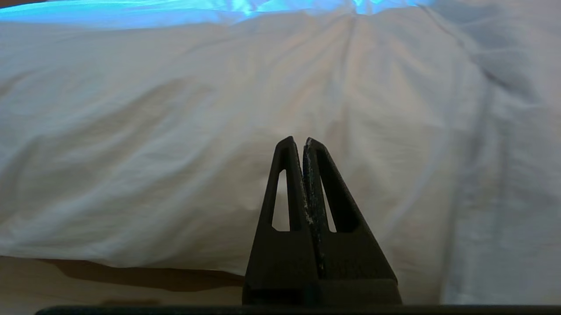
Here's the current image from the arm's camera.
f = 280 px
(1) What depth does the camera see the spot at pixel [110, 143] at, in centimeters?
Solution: 41.7
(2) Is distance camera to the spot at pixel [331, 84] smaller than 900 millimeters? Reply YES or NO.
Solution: YES.
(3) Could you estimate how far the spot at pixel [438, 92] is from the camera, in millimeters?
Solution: 366
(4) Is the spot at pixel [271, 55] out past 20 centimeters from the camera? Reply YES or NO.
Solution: YES.
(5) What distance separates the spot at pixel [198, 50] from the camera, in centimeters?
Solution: 47.6
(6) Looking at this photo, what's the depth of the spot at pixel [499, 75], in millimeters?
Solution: 334
